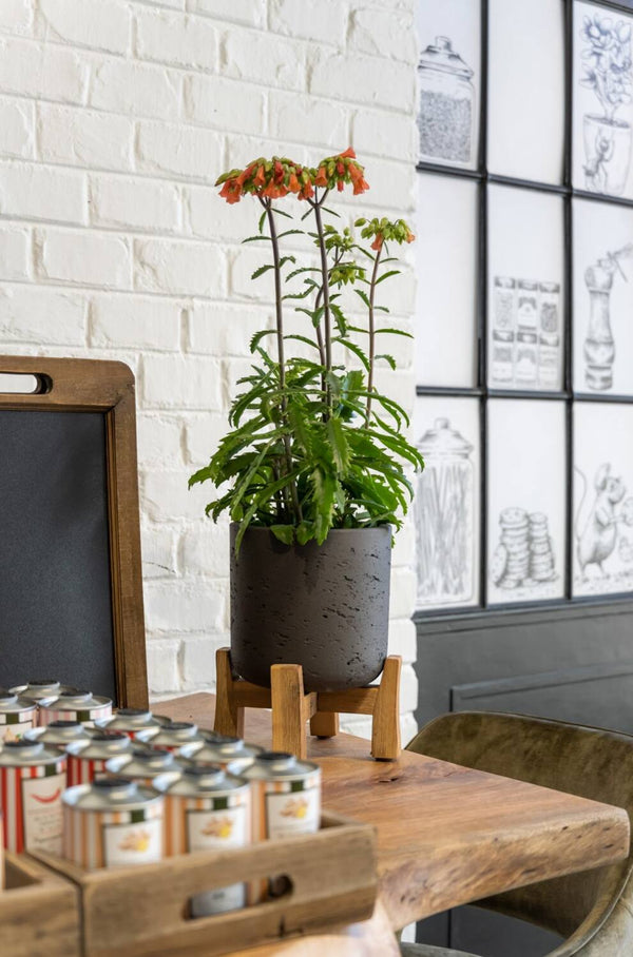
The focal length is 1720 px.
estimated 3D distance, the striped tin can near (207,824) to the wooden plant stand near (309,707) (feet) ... 1.8
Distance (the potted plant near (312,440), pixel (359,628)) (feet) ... 0.7
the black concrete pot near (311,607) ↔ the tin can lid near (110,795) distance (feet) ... 1.8
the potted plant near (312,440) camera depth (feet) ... 6.4
